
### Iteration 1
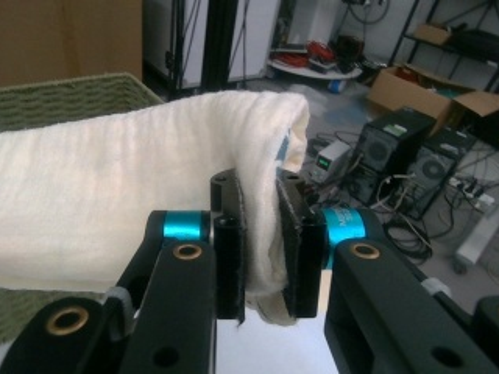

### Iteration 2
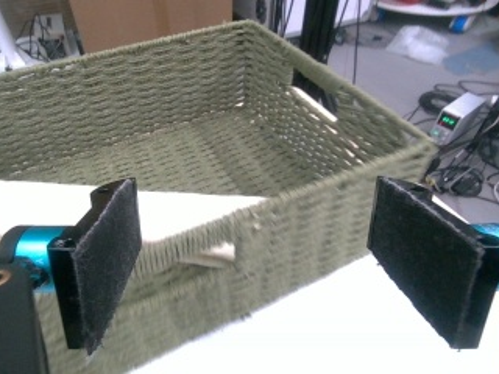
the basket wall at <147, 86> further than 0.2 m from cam Yep
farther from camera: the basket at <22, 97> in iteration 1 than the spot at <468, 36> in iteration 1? Nope
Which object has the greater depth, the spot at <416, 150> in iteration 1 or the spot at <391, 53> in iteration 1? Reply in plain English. The spot at <391, 53> in iteration 1 is further.
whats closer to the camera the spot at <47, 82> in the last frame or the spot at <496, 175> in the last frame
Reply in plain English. The closer one is the spot at <47, 82> in the last frame.
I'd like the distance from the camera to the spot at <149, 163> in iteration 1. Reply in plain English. Its depth is about 0.14 m.
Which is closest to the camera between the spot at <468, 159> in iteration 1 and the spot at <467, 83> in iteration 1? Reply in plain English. The spot at <468, 159> in iteration 1, it seems.
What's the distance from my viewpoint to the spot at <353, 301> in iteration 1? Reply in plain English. Depth: 0.06 m.
